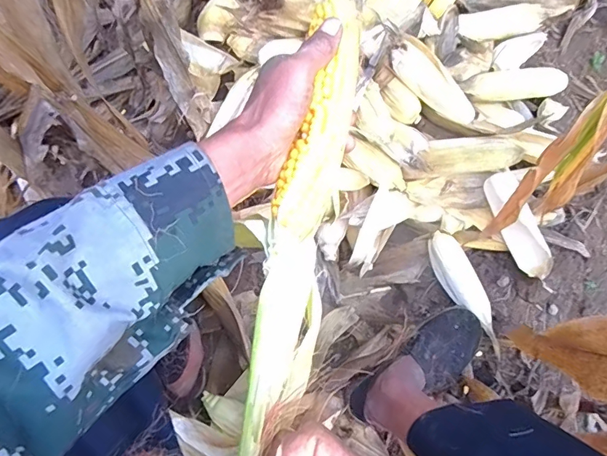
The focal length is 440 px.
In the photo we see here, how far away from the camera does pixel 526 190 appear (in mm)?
756

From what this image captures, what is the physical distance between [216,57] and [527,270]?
752 mm

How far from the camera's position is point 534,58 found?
3.434ft

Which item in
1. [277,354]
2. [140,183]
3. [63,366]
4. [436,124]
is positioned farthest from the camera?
[436,124]

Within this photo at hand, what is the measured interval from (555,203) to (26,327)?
2.415ft

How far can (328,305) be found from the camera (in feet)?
2.842

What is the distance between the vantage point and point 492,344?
80.2cm

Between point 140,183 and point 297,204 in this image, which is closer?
point 140,183

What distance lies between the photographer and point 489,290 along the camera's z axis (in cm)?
84.5

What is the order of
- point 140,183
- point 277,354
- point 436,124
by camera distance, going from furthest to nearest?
point 436,124
point 277,354
point 140,183

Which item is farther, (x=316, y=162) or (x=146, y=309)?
(x=316, y=162)

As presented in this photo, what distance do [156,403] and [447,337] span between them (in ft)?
1.774

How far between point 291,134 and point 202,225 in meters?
0.100

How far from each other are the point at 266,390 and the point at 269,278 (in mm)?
81

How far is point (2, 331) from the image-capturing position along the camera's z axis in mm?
245

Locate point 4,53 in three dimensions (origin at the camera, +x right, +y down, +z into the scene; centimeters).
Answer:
(-26.9, -15.7, 39.5)

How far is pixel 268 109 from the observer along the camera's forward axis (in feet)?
1.080

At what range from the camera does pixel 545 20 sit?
106.0 cm

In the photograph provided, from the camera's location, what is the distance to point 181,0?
97.0 centimetres

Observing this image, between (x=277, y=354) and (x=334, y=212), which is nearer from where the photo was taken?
(x=277, y=354)

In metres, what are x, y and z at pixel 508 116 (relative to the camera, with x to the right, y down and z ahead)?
(0.460, -0.250, 0.983)

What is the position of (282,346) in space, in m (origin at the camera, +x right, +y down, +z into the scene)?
(-0.016, 0.089, 0.331)

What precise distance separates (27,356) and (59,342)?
0.017m
